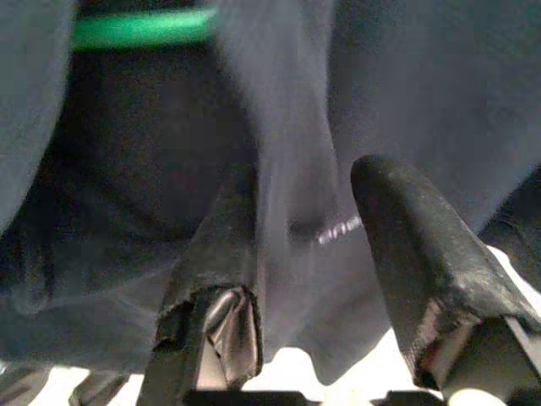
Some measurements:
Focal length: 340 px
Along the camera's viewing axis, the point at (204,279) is 6 centimetres out.
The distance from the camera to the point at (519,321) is 6 centimetres.
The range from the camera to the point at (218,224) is 7 centimetres.
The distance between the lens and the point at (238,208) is 7 centimetres.
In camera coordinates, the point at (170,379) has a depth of 6 centimetres.
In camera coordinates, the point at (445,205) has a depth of 7 centimetres.
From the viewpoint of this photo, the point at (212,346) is 6 centimetres away.
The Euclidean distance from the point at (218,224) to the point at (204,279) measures 1 centimetre.
